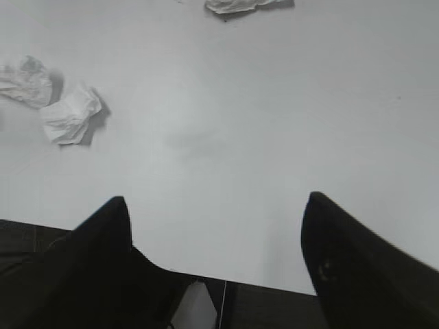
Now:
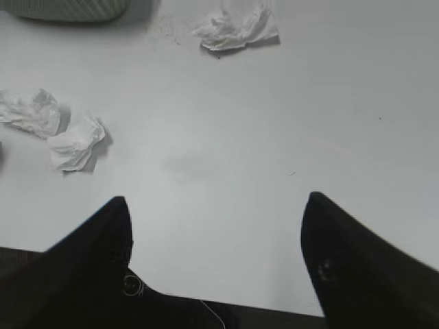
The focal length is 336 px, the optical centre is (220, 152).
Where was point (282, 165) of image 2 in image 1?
[289, 145]
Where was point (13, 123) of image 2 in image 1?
[1, 91]
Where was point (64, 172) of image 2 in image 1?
[60, 145]
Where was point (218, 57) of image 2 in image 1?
[225, 21]
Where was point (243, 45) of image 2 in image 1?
[252, 8]
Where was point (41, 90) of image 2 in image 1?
[29, 57]
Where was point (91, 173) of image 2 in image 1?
[89, 146]
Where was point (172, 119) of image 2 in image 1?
[173, 91]
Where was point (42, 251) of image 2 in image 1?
[42, 225]
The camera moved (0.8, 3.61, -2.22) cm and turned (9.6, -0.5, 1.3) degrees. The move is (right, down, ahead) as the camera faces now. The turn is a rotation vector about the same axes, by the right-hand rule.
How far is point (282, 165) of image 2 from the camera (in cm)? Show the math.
Match in image 1: (289, 145)
Lens distortion: small
Corrected for the turn = (289, 145) rotated by (-9.6, 0.5, -1.3) degrees = (293, 200)
Disparity in y = 200 − 165 = 35 px
Pixels from centre = 200 − 152 = 48 px
Depth = (focal length × move down − pixels from centre × move ahead) / disparity = (336 × 3.61 − 48 × (-2.22)) / 35 = (1212.96 − (-106.56)) / 35 = 1319.52 / 35 = 37.7 cm
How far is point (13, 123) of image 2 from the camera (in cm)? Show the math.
Match in image 1: (1, 91)
Lens distortion: small
Corrected for the turn = (1, 91) rotated by (-9.6, 0.5, -1.3) degrees = (8, 153)
Disparity in y = 153 − 123 = 30 px
Pixels from centre = 153 − 152 = 1 px
Depth = (focal length × move down − pixels from centre × move ahead) / disparity = (336 × 3.61 − 1 × (-2.22)) / 30 = (1212.96 − (-2.22)) / 30 = 1215.18 / 30 = 40.5 cm
